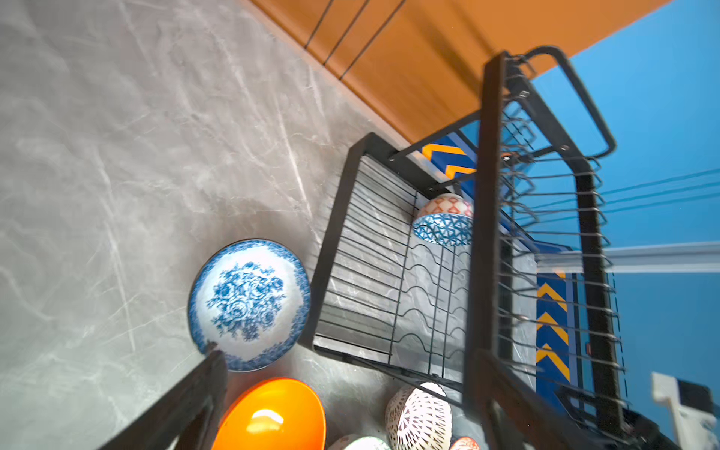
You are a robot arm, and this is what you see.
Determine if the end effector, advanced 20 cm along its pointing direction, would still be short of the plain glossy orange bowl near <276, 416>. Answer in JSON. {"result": false}
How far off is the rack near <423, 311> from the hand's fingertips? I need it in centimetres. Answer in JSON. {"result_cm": 39.9}
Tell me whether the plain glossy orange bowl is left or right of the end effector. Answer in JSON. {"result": "left"}
